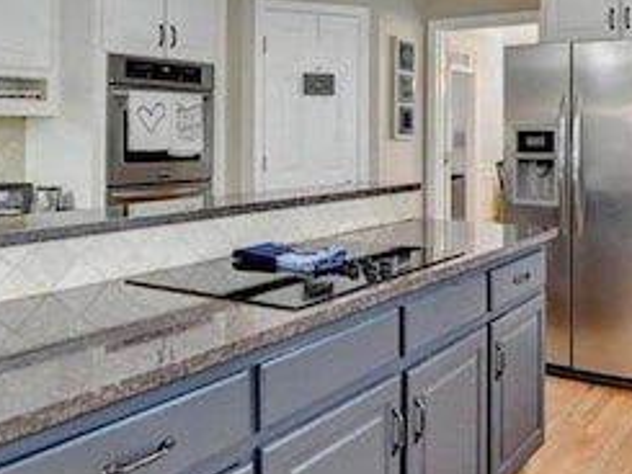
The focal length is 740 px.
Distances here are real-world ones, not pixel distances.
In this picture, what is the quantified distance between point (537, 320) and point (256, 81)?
96.6 inches

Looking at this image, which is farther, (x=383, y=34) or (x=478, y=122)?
(x=478, y=122)

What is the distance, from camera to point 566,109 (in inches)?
143

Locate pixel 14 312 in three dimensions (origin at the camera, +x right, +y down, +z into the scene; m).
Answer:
(-0.61, 0.14, 1.70)

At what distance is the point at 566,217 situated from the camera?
3.72 m

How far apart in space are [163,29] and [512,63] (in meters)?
1.91

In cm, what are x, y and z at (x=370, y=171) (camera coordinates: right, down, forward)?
(38, -45, 494)

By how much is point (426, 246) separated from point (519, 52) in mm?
1860

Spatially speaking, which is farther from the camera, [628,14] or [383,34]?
[383,34]

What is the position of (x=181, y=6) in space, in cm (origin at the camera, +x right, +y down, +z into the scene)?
(-73, -131, 420)

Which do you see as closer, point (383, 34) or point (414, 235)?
point (414, 235)

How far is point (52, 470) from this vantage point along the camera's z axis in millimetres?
1217

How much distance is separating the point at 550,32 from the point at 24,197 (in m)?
2.93

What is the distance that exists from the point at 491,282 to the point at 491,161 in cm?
460

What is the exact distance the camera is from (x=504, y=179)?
3987mm

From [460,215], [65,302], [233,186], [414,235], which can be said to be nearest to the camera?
[65,302]

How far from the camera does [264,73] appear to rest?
14.8ft

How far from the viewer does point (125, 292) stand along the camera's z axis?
187 cm

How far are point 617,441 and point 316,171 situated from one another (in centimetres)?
244

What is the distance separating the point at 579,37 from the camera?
395 cm

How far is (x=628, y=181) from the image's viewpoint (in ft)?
11.5

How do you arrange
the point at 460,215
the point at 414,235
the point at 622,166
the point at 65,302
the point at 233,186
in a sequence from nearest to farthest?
the point at 65,302
the point at 414,235
the point at 622,166
the point at 233,186
the point at 460,215

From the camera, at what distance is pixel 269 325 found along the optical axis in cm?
154
